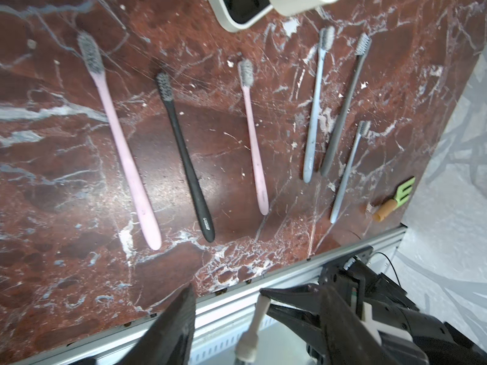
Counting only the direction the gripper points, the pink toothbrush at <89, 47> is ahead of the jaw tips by 11 cm.
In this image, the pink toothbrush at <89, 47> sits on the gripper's left.
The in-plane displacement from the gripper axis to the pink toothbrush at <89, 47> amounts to 12 cm left and 10 cm up.
